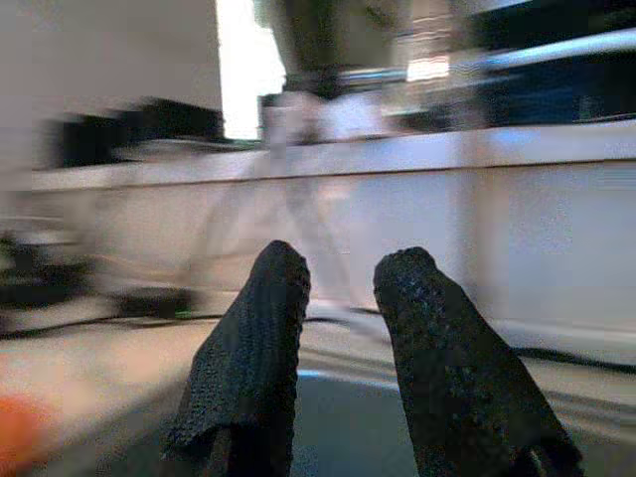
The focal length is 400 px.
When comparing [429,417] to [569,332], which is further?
[569,332]

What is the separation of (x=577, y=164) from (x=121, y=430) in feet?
1.52

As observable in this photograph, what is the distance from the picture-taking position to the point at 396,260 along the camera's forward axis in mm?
94

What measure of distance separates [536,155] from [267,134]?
0.32 m

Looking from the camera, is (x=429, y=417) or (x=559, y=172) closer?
(x=429, y=417)

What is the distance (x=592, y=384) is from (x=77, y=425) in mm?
449

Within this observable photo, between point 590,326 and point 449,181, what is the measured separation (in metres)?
0.20

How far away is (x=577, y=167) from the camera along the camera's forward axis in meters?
0.36

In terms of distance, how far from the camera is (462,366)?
6.4 cm

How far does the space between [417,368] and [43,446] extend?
348 mm

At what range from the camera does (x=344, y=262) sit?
499mm

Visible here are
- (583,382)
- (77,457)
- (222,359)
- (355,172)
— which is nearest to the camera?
(222,359)

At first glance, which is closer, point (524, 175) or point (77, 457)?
point (77, 457)

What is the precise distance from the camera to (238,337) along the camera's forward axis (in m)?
0.07

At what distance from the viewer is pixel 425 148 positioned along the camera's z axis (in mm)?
411

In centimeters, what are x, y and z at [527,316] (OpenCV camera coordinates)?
(21.8, 8.6, 40.5)

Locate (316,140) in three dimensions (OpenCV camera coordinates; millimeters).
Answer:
(1, -110, 476)

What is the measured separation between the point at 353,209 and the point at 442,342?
1.367 feet

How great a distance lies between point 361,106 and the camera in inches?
16.36

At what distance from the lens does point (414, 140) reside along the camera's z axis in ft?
1.36

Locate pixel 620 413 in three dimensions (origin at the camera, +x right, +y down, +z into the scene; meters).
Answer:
(0.241, 0.143, 0.311)

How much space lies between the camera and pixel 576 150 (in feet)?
1.13

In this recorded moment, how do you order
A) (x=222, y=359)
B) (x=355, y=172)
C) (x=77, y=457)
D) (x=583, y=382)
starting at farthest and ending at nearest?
(x=355, y=172)
(x=583, y=382)
(x=77, y=457)
(x=222, y=359)
